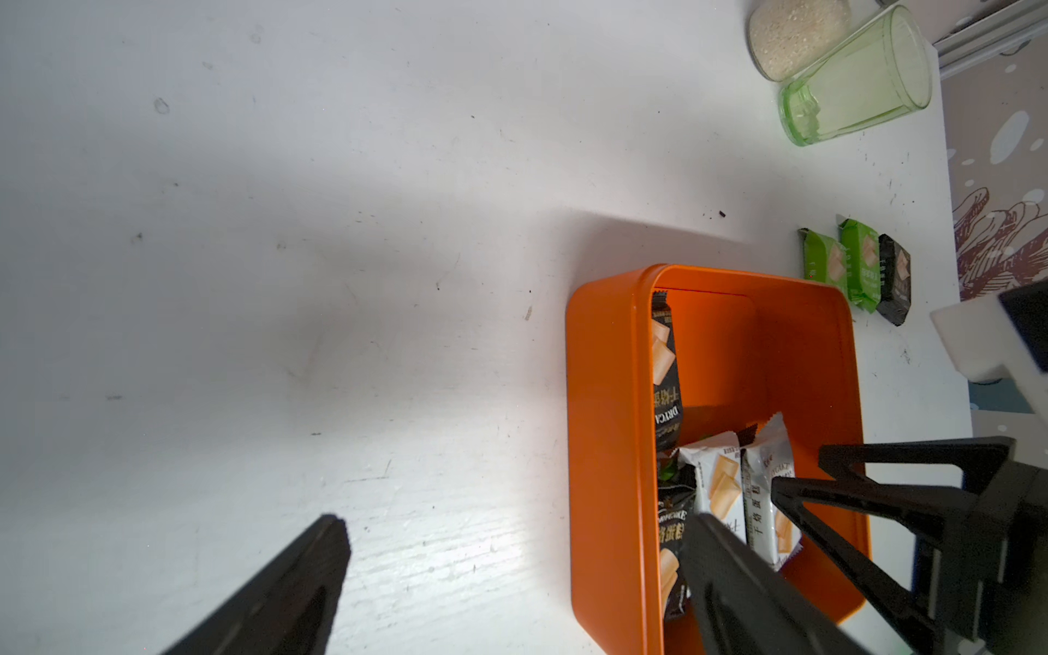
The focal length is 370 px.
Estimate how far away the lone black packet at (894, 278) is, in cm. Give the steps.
Actual span: about 8.0 cm
Endpoints: (893, 323), (896, 242)
Apparent span = sqrt((896 - 893)^2 + (323 - 242)^2) = 81 px
Distance from the camera = focal length * actual span / apparent span = 370 * 8.0 / 81 = 36.5 cm
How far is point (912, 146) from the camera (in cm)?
46.7
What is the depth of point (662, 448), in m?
0.205
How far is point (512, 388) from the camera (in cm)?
19.2
